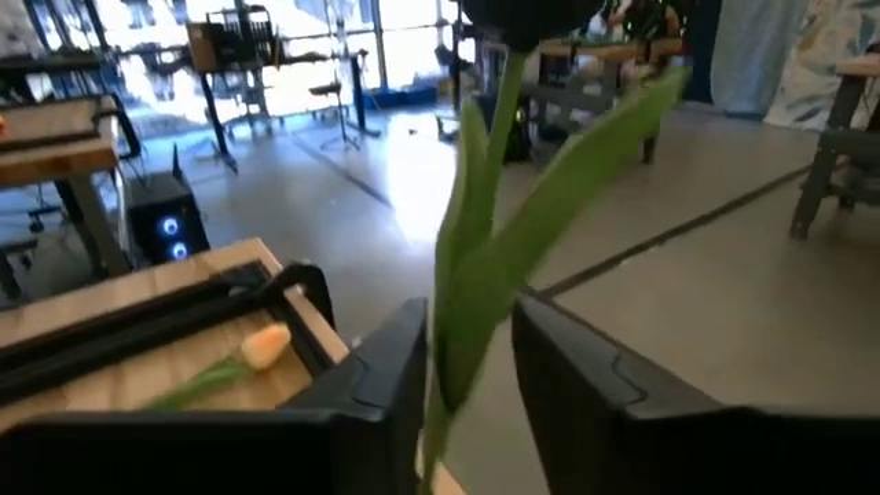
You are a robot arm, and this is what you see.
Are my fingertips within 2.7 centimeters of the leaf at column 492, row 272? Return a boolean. True
